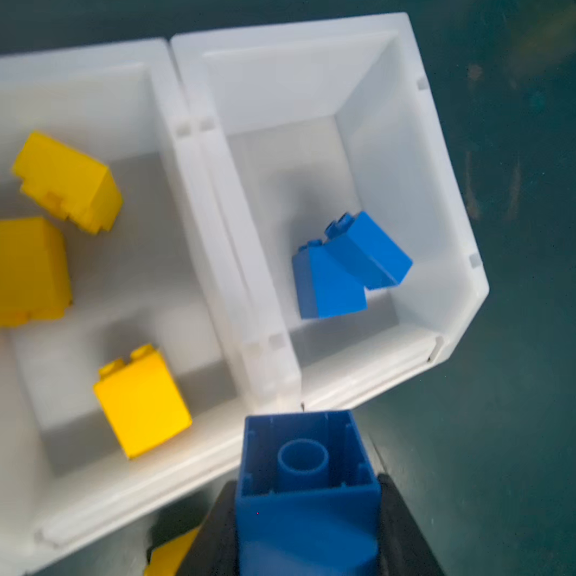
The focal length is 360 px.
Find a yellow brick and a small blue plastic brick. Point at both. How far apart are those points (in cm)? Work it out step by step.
Yellow brick: pixel (67, 181), depth ≈ 15.9 cm
Small blue plastic brick: pixel (287, 496), depth ≈ 7.7 cm
Gap in the image plane ≈ 12.9 cm
Depth gap = 15.9 − 7.7 = 8.2 cm
Straight-line distance = √(gap in the image plane² + depth gap²) = √(12.9² + 8.2²) = 15.3 cm
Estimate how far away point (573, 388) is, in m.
0.309
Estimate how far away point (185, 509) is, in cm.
20.8
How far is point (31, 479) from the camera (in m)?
0.172
